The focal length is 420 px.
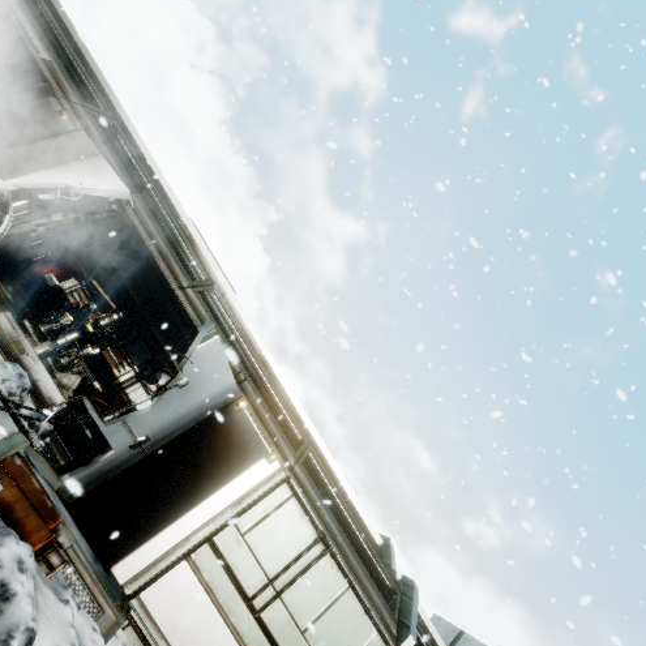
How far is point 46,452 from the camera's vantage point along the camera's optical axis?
19.6 ft

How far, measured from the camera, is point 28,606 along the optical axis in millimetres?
2731

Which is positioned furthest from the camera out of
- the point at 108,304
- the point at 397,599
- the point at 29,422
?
the point at 108,304

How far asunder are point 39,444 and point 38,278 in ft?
35.7

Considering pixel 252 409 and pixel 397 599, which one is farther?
pixel 397 599

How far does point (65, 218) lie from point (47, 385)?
657 cm

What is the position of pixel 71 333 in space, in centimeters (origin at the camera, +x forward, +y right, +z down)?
(1200, -723, 33)

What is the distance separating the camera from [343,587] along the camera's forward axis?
21.4ft

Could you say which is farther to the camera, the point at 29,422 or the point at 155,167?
the point at 155,167

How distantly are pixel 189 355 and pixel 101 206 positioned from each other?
9.92ft

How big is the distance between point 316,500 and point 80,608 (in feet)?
12.7

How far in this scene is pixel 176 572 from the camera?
5699 mm

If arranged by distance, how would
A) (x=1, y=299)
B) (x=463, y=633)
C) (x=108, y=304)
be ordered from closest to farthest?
(x=1, y=299) < (x=108, y=304) < (x=463, y=633)

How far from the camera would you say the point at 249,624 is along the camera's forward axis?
589 centimetres

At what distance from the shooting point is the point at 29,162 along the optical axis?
5.99 metres

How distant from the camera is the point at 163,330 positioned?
13.1 m

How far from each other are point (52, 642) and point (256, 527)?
3.47 m

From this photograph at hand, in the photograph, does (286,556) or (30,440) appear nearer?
(30,440)

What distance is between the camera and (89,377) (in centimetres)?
1337

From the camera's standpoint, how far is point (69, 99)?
23.5ft

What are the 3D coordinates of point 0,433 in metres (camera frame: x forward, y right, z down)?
(4.64, -3.62, 1.25)

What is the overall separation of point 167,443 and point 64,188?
4.16 meters

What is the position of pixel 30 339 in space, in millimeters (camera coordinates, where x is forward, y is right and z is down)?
(11659, -8148, 506)
